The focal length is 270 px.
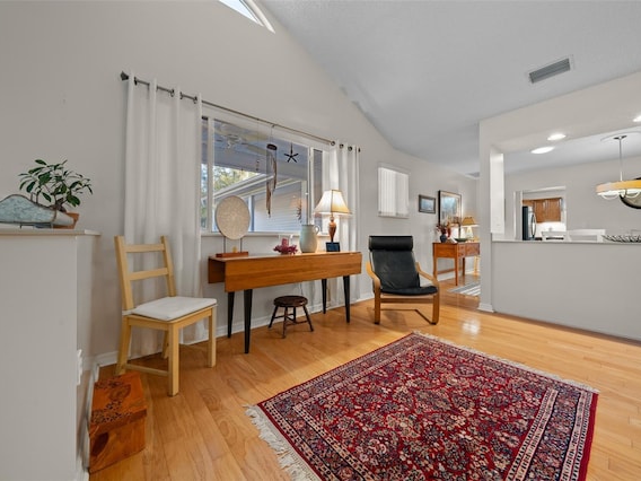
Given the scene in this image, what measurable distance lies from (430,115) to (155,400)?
404cm

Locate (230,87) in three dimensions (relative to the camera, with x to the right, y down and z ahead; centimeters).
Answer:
(-85, -146, 254)

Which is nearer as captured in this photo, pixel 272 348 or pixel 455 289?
pixel 272 348

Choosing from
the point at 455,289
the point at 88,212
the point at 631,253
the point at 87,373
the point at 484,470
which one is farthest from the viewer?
the point at 455,289

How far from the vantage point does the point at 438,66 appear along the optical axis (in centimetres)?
279

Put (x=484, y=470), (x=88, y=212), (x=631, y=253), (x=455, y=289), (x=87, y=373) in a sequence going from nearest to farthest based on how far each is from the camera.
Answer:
(x=484, y=470) → (x=87, y=373) → (x=88, y=212) → (x=631, y=253) → (x=455, y=289)

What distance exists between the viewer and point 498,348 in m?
2.22

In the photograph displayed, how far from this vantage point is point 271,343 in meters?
2.32

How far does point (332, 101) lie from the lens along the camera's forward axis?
133 inches

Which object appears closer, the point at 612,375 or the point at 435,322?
the point at 612,375

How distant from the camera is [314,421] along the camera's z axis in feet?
4.36

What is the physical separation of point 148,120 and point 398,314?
10.1 feet

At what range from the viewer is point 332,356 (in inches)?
81.4

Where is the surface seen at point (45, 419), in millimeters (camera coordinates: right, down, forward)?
(-840, 547, 817)

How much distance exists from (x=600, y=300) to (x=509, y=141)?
1.94 m

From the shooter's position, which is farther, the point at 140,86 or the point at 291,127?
the point at 291,127

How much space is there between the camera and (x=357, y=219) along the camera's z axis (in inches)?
140

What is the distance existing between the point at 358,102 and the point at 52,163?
321 cm

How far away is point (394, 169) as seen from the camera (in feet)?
14.1

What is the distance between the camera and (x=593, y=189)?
499 cm

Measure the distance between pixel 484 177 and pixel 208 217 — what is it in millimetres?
3249

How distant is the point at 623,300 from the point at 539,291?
61 centimetres

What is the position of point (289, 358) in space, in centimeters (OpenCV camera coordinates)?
(-24, 90, 204)
